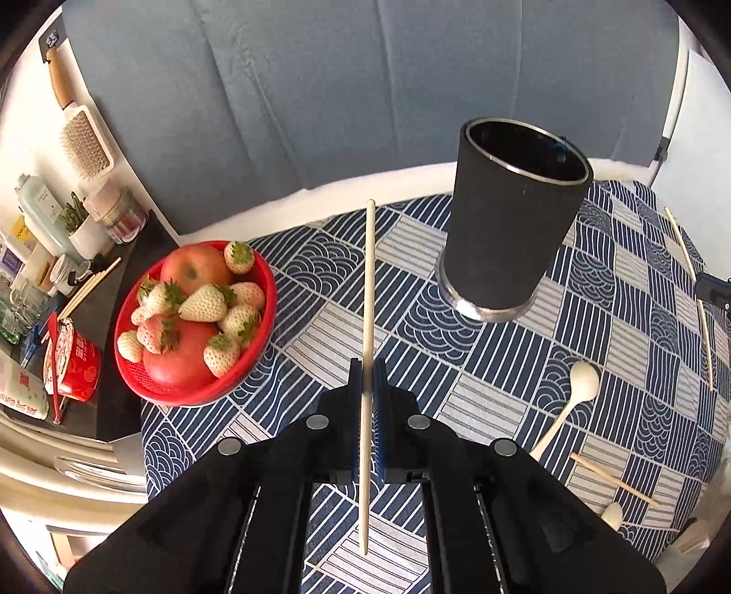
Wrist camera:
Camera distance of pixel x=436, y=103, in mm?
306 mm
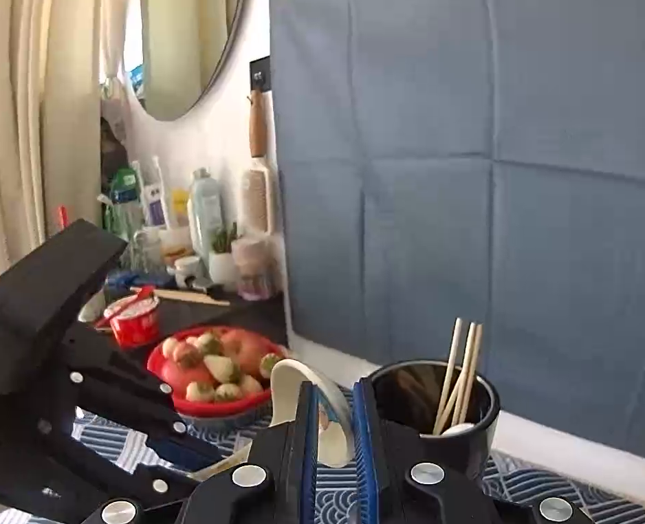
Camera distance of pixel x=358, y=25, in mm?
504 mm
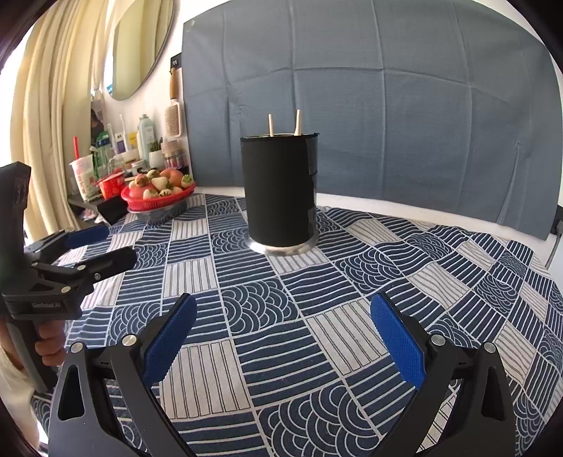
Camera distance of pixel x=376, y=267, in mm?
263 mm
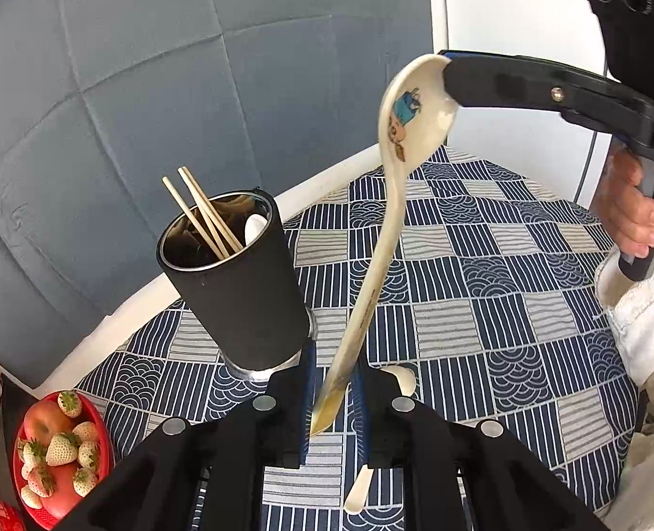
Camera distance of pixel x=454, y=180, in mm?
516 mm
